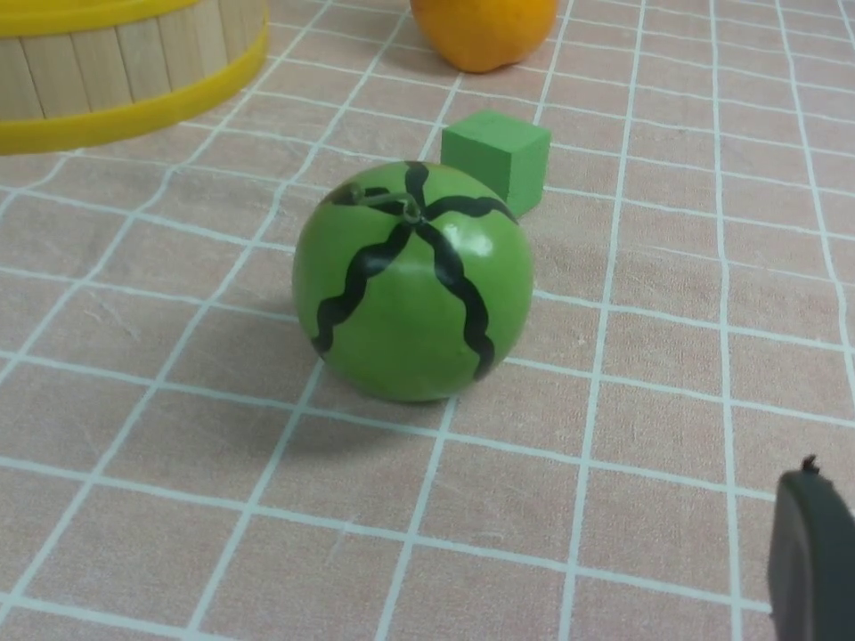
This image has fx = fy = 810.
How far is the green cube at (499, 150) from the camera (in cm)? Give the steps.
Actual size: about 4.6 cm
Endpoints: (459, 121), (544, 182)
Size in pixels = sqrt((544 - 459)^2 + (182 - 121)^2) = 105 px
Depth = focal length * actual size / size in pixels = 810 * 4.6 / 105 = 35.5 cm
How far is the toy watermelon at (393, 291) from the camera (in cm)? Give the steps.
Actual size: about 7.2 cm
Endpoints: (312, 345), (512, 215)
Size in pixels = sqrt((512 - 312)^2 + (345 - 215)^2) = 239 px
Depth = focal length * actual size / size in pixels = 810 * 7.2 / 239 = 24.4 cm
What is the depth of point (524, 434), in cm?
27.2
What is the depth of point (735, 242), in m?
0.366
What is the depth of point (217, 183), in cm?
35.5
